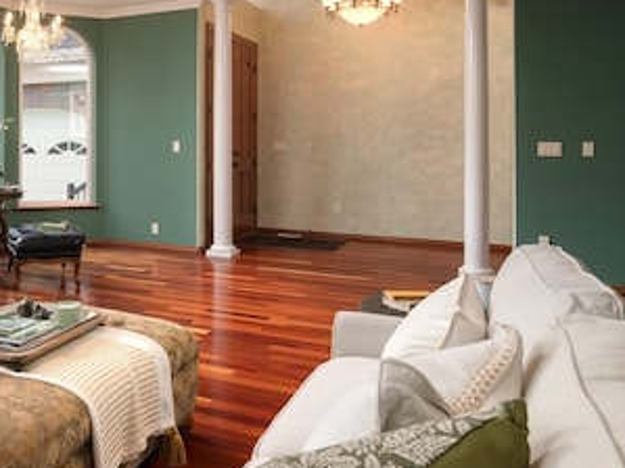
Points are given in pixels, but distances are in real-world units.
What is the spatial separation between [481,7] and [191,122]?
300cm

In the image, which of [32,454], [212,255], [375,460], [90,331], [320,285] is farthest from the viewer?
[212,255]

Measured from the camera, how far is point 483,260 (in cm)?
590

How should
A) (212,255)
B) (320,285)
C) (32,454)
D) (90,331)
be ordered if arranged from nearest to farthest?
(32,454), (90,331), (320,285), (212,255)

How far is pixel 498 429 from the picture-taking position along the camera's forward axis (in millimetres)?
839

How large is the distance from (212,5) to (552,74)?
11.5 ft

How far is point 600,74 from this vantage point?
5.47m

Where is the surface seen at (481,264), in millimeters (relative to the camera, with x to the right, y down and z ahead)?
(1403, 243, 5885)

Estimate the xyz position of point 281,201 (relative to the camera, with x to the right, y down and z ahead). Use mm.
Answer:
(-452, -438, 8502)

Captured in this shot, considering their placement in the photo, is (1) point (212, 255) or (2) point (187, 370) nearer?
(2) point (187, 370)

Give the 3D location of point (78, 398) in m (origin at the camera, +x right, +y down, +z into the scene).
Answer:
(-0.66, 0.46, 1.74)

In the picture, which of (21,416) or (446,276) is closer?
(21,416)

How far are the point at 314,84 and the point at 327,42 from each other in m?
0.54

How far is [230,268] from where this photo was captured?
19.6 feet

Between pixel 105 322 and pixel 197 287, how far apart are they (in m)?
2.78

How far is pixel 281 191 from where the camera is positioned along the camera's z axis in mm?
8492

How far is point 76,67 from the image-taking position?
22.5 feet

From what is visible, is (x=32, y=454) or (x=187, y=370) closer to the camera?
(x=32, y=454)

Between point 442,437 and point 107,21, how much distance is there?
703 cm

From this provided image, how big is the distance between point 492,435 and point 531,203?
5221 millimetres

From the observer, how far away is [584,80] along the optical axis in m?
5.52

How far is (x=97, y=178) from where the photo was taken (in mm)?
7009

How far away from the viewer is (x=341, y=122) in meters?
8.12
